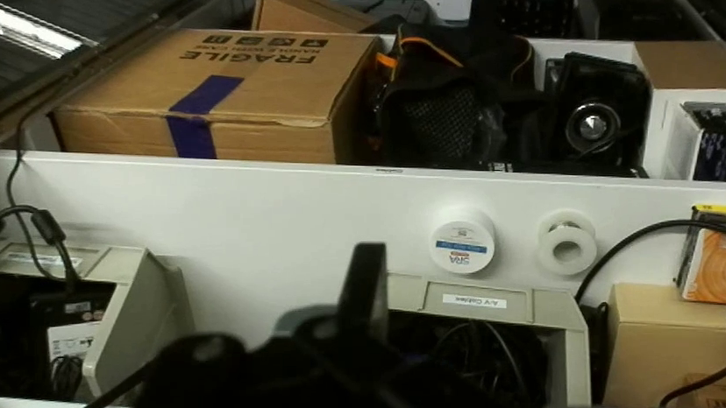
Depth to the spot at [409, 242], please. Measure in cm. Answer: 65
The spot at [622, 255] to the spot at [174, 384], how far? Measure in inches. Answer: 23
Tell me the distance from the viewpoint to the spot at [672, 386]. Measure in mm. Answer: 604
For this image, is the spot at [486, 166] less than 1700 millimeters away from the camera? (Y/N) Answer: Y
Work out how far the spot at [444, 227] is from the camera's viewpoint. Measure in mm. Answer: 608
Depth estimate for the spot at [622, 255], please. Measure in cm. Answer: 61
